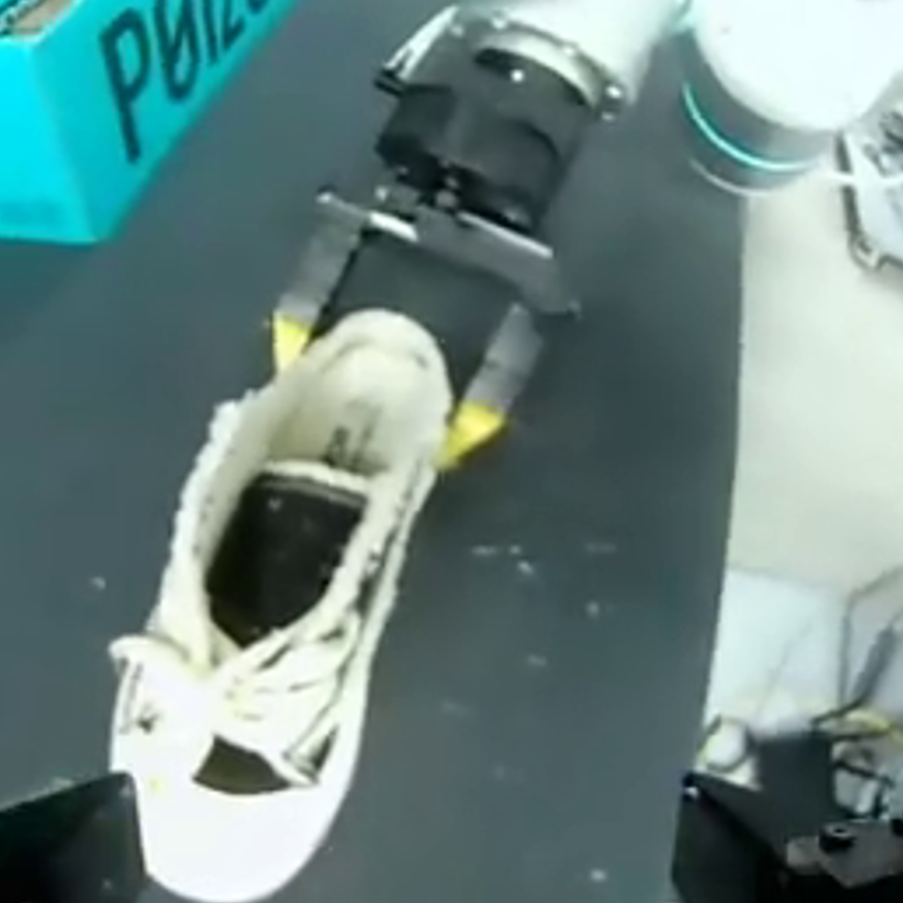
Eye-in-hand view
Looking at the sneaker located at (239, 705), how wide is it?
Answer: 0.079 m
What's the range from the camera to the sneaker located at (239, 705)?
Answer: 0.238 m
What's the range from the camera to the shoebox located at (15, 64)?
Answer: 0.272 m
